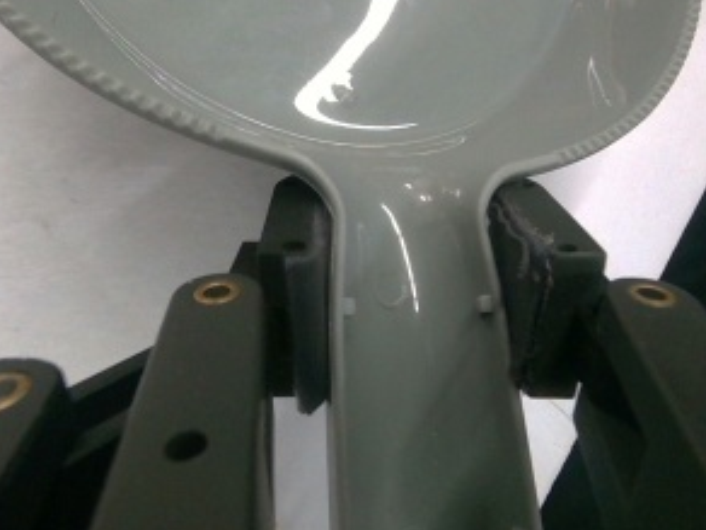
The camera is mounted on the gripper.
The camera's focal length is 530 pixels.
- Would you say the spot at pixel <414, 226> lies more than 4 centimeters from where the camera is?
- Yes.
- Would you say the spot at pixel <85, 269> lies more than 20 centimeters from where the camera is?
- No.
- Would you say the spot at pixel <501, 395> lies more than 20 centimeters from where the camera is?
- No.
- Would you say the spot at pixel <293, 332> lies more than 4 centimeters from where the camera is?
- Yes.
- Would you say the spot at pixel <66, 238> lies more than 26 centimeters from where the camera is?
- No.
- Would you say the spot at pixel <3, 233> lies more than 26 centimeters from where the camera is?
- No.
